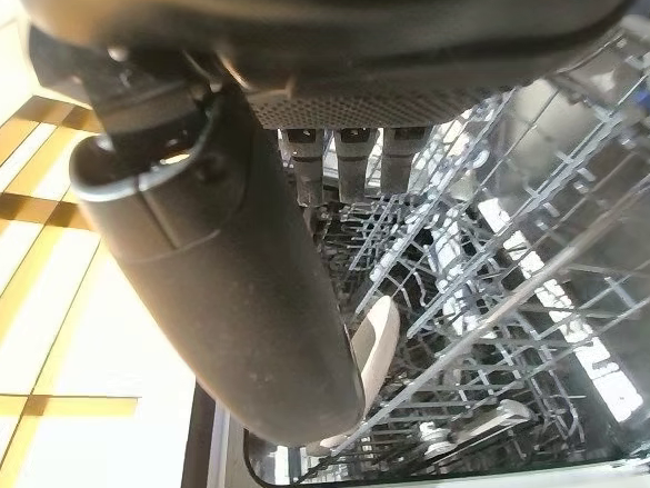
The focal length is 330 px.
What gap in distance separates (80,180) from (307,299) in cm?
4.3

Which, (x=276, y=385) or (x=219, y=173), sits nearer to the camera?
(x=219, y=173)

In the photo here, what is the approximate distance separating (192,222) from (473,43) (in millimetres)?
48

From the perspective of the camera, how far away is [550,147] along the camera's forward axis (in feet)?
1.083

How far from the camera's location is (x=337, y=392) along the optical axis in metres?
0.083

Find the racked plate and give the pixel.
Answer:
(379, 331)

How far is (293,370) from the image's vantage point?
0.236ft

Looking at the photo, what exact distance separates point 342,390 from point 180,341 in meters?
0.042

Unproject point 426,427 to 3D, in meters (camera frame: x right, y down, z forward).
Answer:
(0.098, 0.179, 0.323)

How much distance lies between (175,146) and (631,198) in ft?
0.726

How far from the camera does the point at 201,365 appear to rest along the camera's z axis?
67mm

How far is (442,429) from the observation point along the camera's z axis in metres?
0.314

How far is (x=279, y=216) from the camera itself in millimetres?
59

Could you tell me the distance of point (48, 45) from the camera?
0.044 metres

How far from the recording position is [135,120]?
1.90 inches

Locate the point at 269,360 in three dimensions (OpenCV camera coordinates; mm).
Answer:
(-11, 24, 68)

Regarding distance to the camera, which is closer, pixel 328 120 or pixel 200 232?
pixel 200 232
